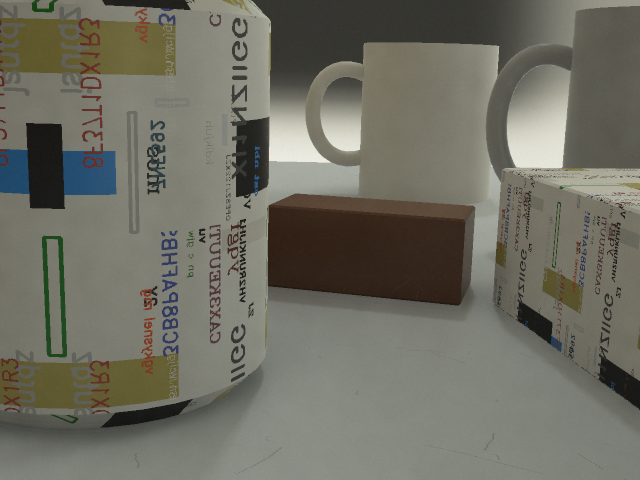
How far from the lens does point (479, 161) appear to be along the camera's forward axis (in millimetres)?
526

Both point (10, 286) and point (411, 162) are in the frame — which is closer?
point (10, 286)

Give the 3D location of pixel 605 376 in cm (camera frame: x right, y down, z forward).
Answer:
(7.7, 3.7, 22.6)

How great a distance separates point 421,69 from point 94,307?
0.360 metres

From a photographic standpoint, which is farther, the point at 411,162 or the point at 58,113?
the point at 411,162

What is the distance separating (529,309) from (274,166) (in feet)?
1.452

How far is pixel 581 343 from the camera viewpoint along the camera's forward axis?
239 millimetres

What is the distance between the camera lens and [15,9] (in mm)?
168

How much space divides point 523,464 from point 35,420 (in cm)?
10.9

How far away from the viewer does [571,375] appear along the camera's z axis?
9.23 inches

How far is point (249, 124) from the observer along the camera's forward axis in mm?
199

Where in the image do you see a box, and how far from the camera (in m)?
(371, 247), 0.305 m

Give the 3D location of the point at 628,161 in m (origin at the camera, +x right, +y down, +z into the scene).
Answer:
(0.128, -0.033, 0.348)

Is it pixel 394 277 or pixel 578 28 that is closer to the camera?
pixel 394 277

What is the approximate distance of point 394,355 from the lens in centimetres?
24.7

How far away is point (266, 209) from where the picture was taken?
21.6 centimetres

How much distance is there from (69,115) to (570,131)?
0.263 m

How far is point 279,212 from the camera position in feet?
1.024
